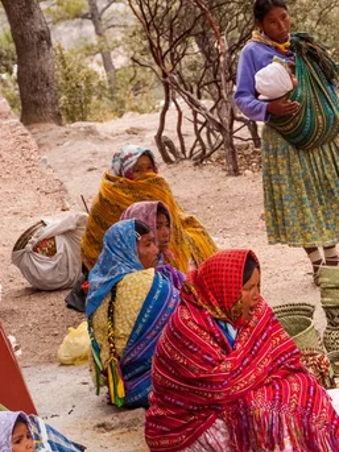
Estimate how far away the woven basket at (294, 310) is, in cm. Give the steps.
Edges: (272, 310), (315, 310)
Actual size ~ 22.9 cm
Size in pixels = 315 - 272 = 43 px
Focal length ~ 1120 px
Distance from the camera = focal length * actual size / size in pixels = 1120 * 22.9 / 43 = 596.5 cm
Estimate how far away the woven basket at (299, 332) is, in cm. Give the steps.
Edges: (292, 316), (318, 352)
Actual size ~ 22.9 cm
Size in pixels = sqrt((318 - 292)**2 + (352 - 316)**2) = 44 px
Distance from the camera = focal length * actual size / size in pixels = 1120 * 22.9 / 44 = 582.9 cm
